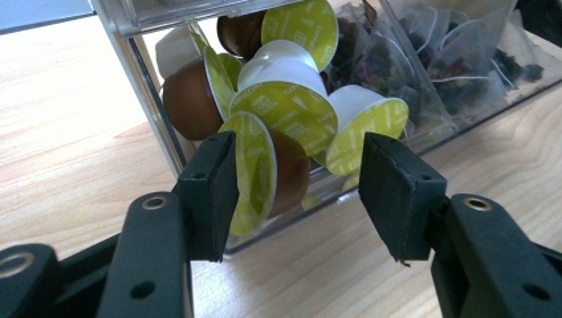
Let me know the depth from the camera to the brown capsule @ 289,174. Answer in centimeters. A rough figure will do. 10
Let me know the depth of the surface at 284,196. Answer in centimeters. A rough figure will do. 11
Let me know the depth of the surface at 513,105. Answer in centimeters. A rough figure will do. 16
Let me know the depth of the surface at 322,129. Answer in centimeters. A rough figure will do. 12
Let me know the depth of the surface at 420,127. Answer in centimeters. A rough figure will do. 16
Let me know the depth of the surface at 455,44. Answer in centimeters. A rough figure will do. 19
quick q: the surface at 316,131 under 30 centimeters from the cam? Yes.
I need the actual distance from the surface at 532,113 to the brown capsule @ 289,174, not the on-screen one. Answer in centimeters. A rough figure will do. 29
